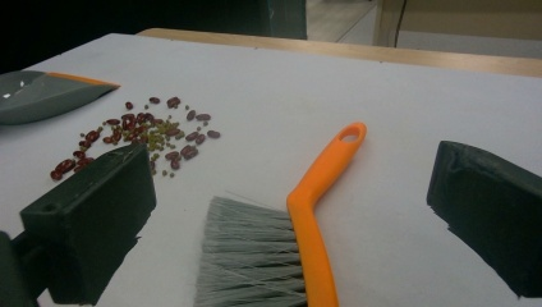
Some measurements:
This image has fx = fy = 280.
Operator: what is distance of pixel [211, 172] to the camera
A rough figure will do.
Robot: Roughly 0.25 metres.
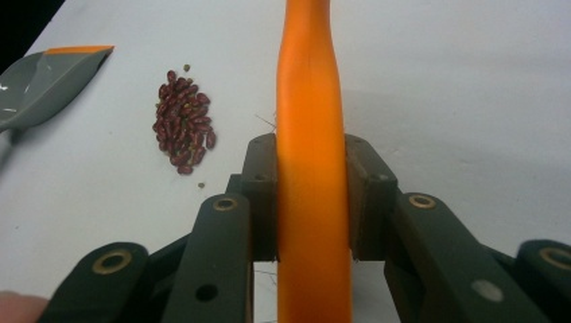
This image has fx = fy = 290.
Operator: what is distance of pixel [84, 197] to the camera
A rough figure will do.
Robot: Roughly 0.27 metres.
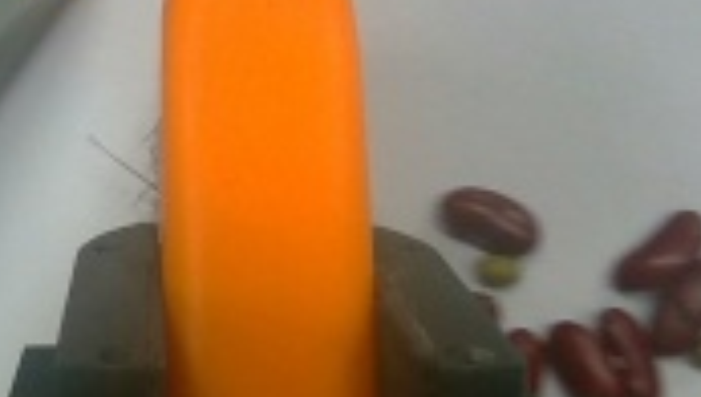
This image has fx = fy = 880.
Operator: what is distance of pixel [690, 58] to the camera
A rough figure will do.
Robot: Roughly 0.16 metres.
